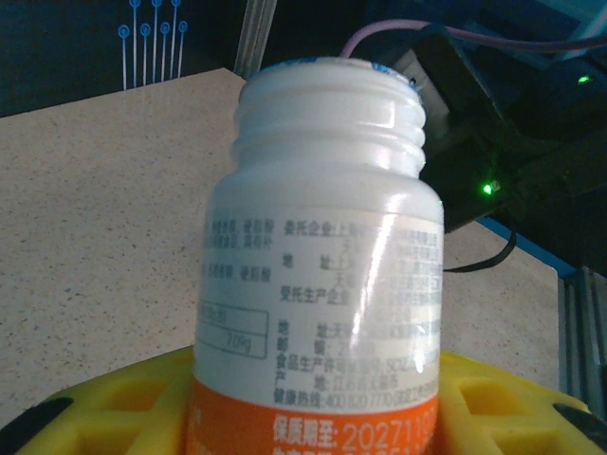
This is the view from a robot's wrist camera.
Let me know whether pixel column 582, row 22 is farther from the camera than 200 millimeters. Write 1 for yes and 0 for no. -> 1
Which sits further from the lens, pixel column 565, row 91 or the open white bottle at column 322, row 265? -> pixel column 565, row 91
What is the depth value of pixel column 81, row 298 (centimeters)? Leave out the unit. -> 31.4
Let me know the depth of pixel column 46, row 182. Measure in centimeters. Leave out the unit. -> 39.0
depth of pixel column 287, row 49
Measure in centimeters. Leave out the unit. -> 71.4
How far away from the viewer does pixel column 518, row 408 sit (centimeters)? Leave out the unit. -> 6.1
